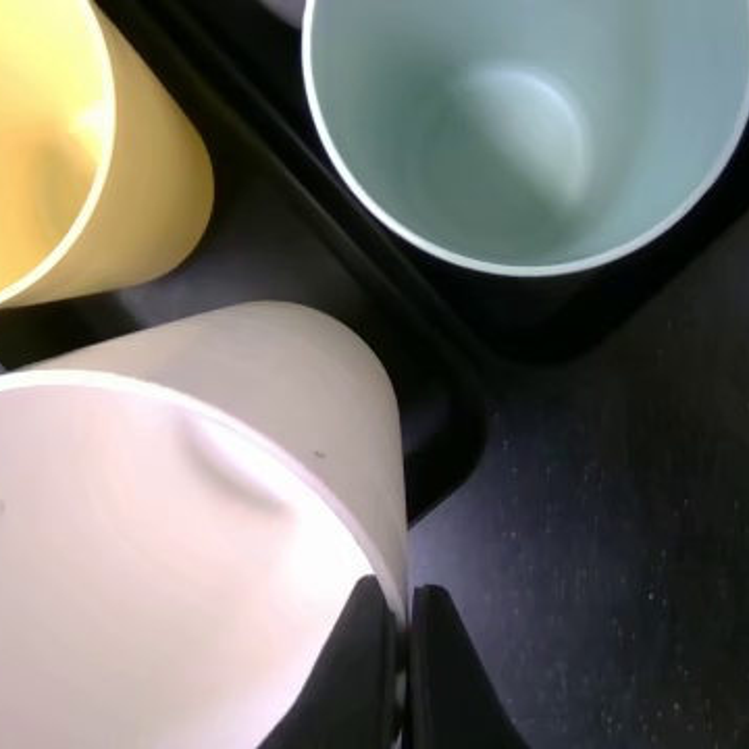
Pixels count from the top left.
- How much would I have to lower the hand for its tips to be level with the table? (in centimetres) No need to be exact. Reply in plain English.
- To bring its tips level with the table, the hand must descend 10 cm.
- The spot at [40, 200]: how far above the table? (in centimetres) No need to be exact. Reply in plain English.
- Relative to the table, the height of the spot at [40, 200] is 2 cm.
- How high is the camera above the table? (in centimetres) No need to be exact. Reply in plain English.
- The camera is 20 cm above the table.
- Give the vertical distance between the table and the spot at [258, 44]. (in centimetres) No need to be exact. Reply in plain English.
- The spot at [258, 44] is 0 cm above the table.
